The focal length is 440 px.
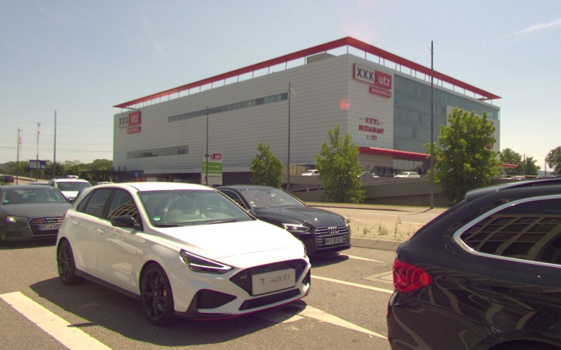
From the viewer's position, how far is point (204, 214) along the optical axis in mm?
6955

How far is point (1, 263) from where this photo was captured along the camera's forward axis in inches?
338

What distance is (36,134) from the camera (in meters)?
78.2

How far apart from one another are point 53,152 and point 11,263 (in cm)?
6241

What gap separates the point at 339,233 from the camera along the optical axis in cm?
775

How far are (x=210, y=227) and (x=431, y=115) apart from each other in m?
27.5

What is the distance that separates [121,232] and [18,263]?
14.4 ft

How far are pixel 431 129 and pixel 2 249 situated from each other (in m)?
25.9

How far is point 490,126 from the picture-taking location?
31.4 metres

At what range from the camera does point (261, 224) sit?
5.46 m

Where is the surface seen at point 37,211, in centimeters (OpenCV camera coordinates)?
(-562, 82, 1081)

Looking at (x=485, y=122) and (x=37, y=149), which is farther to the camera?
(x=37, y=149)

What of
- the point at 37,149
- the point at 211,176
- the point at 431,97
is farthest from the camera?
the point at 37,149

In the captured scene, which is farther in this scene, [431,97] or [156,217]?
[431,97]

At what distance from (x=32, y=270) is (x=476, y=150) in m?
31.5

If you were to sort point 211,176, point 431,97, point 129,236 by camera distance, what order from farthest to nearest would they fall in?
point 211,176, point 431,97, point 129,236

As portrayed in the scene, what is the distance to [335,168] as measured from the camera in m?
42.2

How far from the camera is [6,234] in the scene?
410 inches

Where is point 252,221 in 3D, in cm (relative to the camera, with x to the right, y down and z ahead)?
(-34, 58, 562)

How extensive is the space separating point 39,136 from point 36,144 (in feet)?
4.86

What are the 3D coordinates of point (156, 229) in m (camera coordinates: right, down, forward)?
(-1.32, 0.57, 4.86)

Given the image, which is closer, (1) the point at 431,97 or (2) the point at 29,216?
(2) the point at 29,216

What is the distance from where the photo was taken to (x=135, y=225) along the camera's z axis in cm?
518
